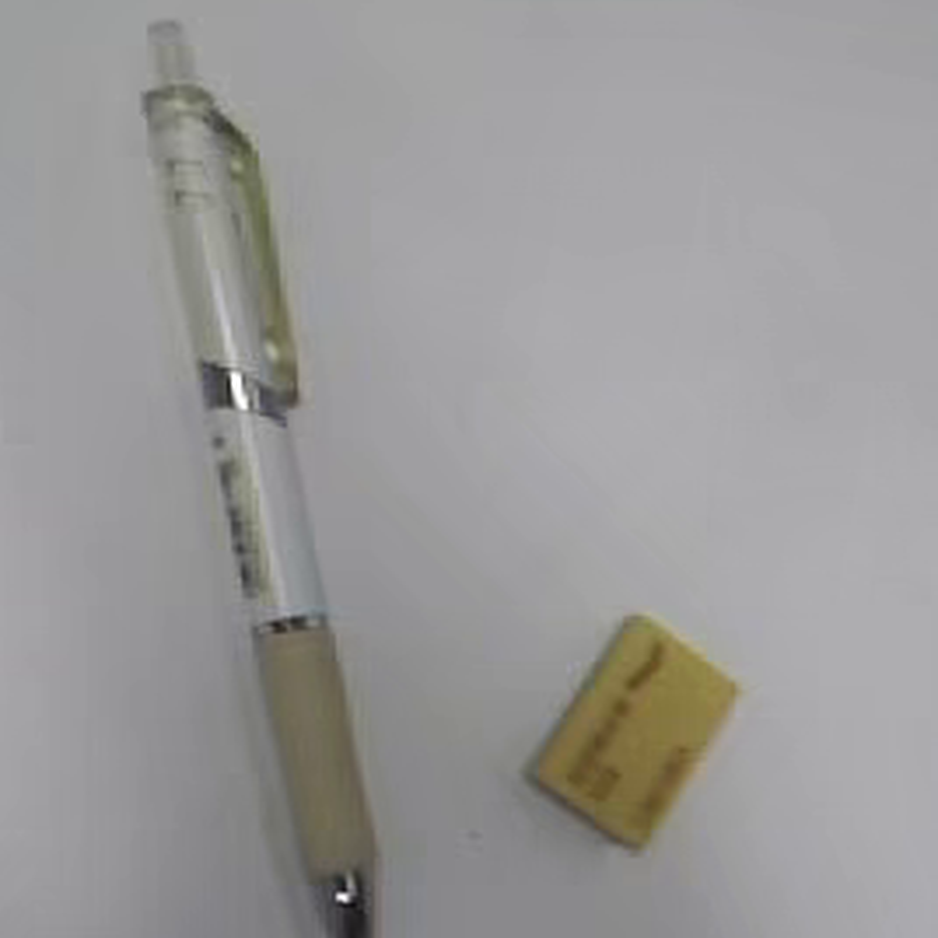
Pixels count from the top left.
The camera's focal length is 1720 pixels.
- The eraser less wide than 0.009 metres?
- no
- Length of the eraser? I need it in metres. Round it.
- approximately 0.03 metres
- Tell me the distance between the beige-grip pen seen at column 260, row 512 and the eraser seen at column 631, row 726. I need it in metres. Round it.
- approximately 0.06 metres
